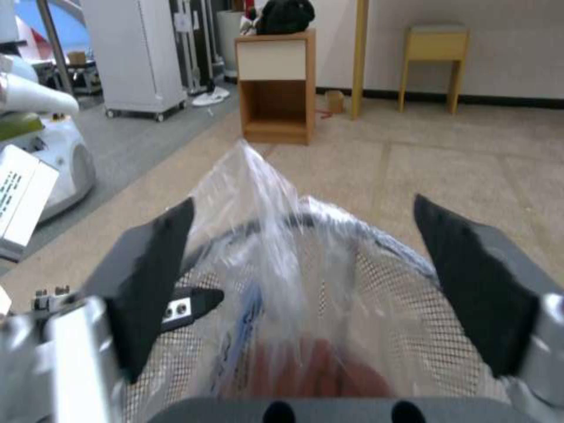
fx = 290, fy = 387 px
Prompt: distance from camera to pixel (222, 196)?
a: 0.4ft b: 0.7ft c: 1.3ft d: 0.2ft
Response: b: 0.7ft

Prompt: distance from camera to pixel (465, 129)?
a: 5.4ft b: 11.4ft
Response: a: 5.4ft

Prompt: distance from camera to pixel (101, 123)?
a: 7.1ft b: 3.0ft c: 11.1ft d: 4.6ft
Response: a: 7.1ft

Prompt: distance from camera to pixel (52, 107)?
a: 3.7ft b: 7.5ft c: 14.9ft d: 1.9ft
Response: a: 3.7ft

